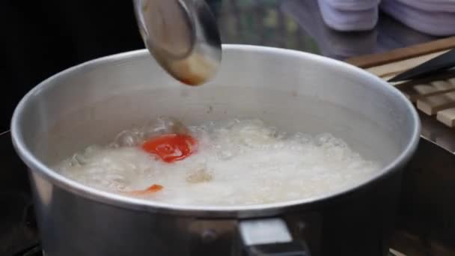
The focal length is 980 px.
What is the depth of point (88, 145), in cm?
83.0
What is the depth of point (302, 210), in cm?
60.5
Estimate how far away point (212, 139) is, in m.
0.83
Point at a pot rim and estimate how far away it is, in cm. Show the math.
Position in the image: (205, 209)
Endpoints: (19, 155), (417, 137)
Apparent size = √((417 - 19)² + (155 - 137)²) = 398 px
Actual size ≈ 25.1 cm
Distance = focal length · actual size / apparent size = 980 · 25.1 / 398 = 61.8 cm
